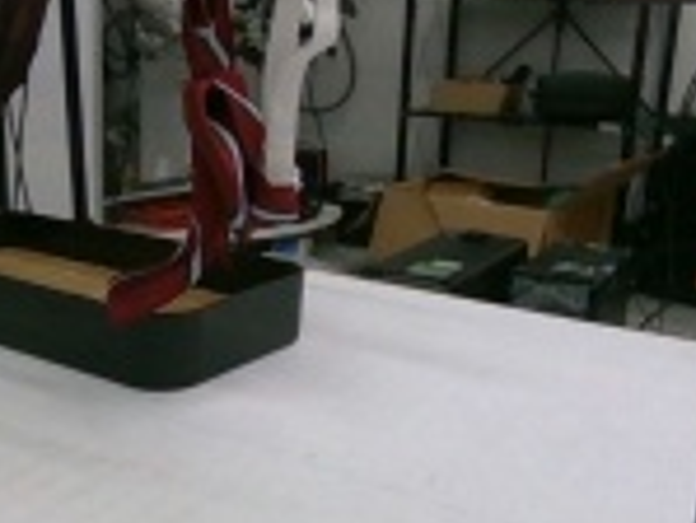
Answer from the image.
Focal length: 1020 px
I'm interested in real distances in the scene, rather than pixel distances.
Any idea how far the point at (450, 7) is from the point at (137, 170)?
117.2 cm
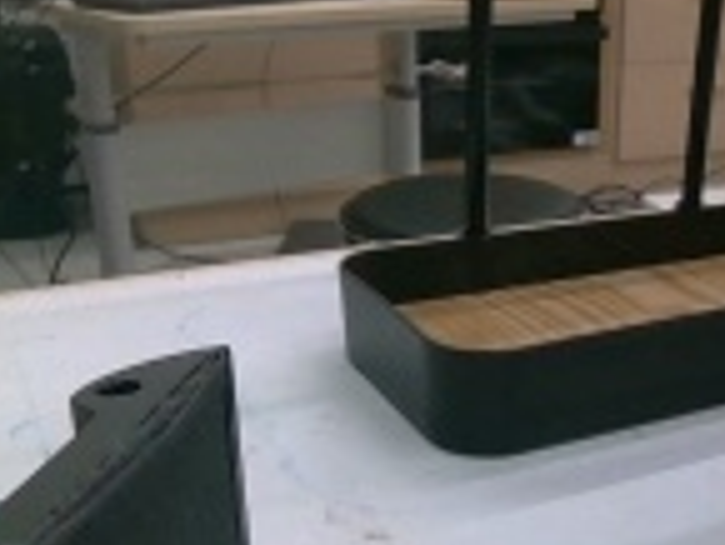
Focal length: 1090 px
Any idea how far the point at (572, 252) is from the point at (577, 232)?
0.7 cm
